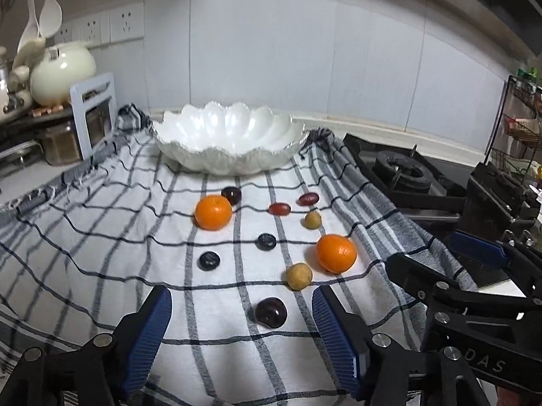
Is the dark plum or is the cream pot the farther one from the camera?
Looking at the dark plum and the cream pot, the one further back is the cream pot.
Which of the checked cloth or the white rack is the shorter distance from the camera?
Checking the checked cloth against the white rack, the one with less depth is the checked cloth.
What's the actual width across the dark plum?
The real-world width of the dark plum is close to 0.029 m.
